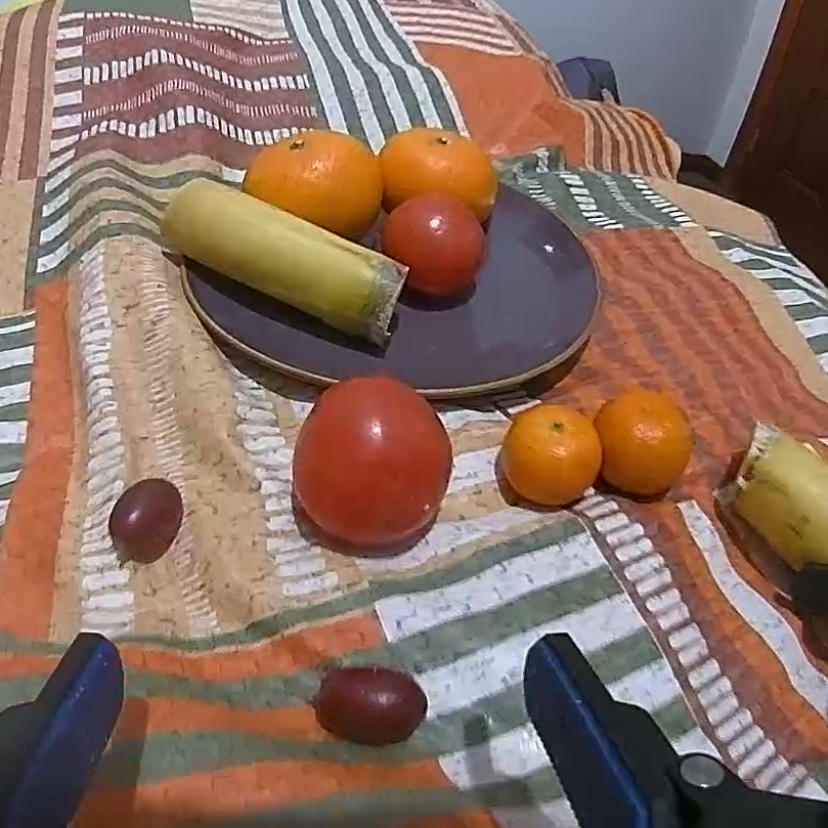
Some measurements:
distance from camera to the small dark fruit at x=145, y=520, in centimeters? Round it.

19 cm.

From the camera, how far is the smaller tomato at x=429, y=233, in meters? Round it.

0.25 m.

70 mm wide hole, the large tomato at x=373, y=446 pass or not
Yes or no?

Yes.

